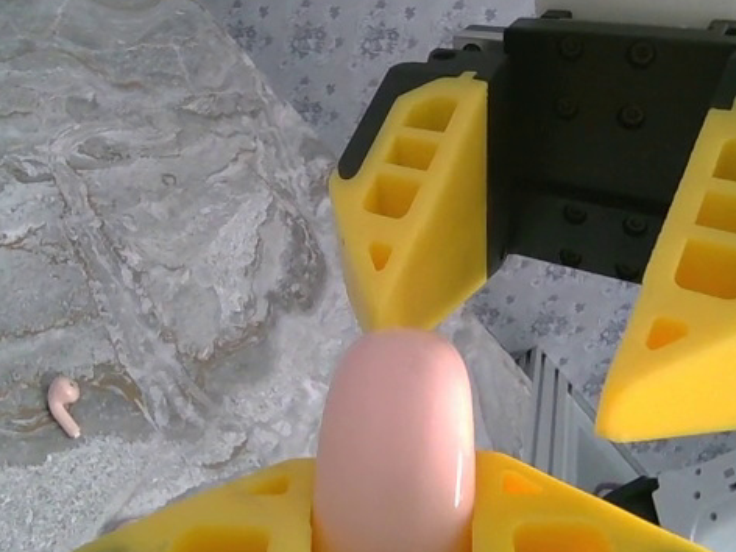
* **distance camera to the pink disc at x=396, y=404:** 7.3 centimetres
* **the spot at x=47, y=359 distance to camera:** 33.7 centimetres
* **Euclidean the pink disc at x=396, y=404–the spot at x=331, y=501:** 1.3 centimetres
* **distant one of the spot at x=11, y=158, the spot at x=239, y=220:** the spot at x=239, y=220
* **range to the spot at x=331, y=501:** 6.9 centimetres
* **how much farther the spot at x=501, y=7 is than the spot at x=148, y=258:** 20.6 centimetres
